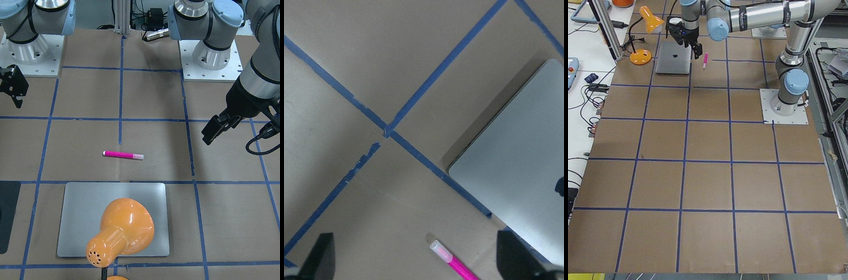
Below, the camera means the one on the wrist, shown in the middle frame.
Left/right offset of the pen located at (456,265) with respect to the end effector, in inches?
right by 3.2 inches
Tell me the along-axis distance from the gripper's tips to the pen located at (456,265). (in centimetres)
23.0 centimetres
